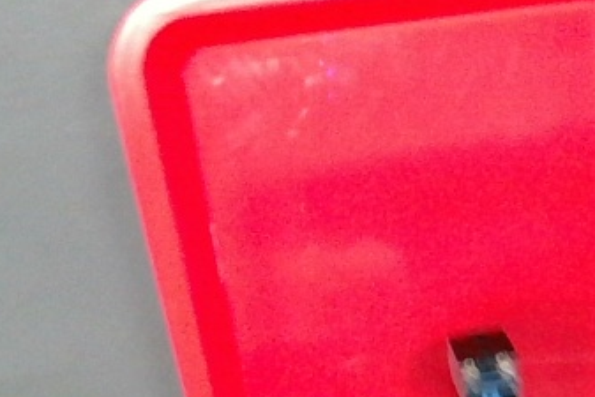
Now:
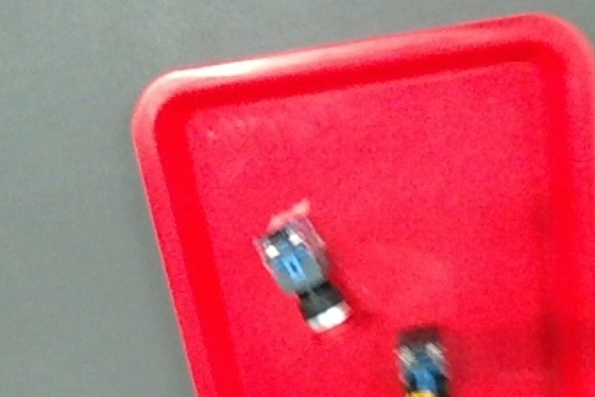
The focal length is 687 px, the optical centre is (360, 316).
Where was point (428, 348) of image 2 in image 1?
[498, 362]
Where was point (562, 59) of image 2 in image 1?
out of view
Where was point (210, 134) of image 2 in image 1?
[216, 81]
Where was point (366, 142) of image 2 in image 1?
[422, 93]
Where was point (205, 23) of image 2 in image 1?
out of view
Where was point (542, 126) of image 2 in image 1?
out of view
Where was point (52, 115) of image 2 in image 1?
out of view
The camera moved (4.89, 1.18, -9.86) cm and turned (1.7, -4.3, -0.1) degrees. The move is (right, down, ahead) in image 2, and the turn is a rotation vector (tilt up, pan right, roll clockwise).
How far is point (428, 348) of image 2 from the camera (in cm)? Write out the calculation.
In image 1: (498, 362)
Lens distortion: small
Without the rotation = (498, 362) rotated by (-1.7, 4.3, 0.1) degrees = (553, 384)
Parallax in x = 553 - 428 = 125 px
Pixels from centre = 553 - 360 = 193 px
Depth = (focal length * move right - pixels from centre * move ahead) / parallax = (687 * 4.89 - 193 * (-9.86)) / 125 = (3359.43 - (-1902.98)) / 125 = 5262.41 / 125 = 42.1 cm
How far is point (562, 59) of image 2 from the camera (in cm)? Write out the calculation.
In image 1: out of view, so can't triangulate
Depth ~ 37.1 cm
